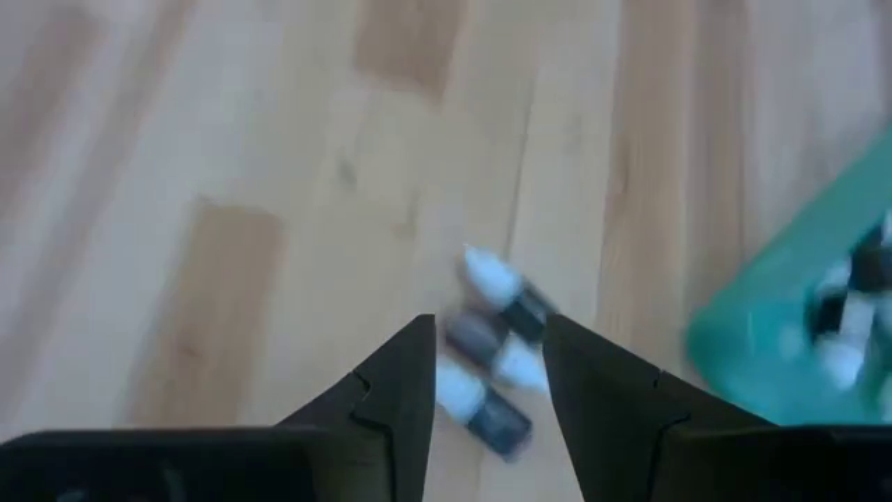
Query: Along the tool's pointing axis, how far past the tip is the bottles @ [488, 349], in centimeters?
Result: ~5.7 centimeters
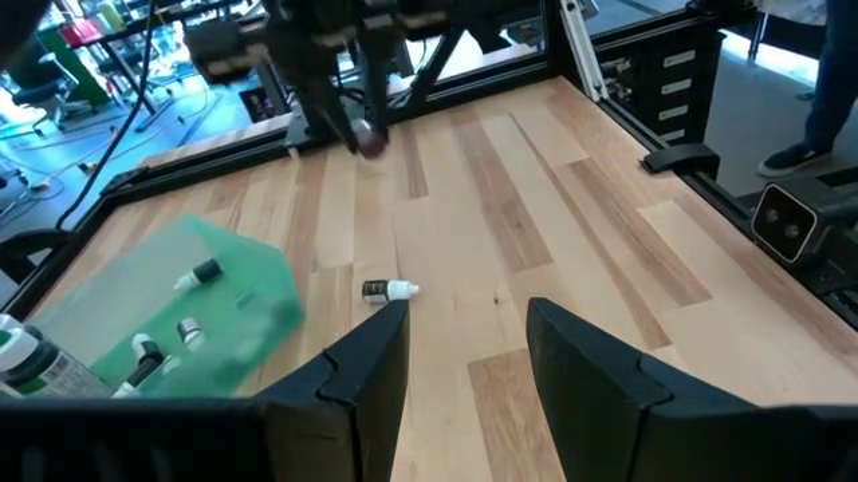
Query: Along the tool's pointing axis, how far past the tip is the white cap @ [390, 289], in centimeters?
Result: ~23.5 centimeters
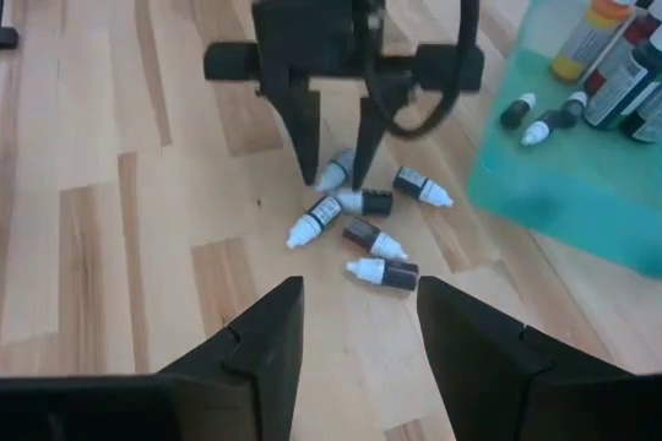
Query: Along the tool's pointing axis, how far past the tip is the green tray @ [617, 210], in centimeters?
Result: ~15.0 centimeters
